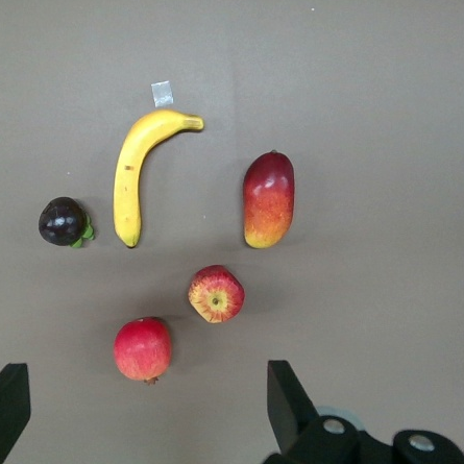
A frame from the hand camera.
tool tip to the apple seen at [216, 292] (centimetres): 34.3
end effector approach distance the banana seen at [160, 124] (centimetres): 35.1
gripper-frame vertical shift to the banana seen at [160, 124] (centimetres; positive means down): -14.8
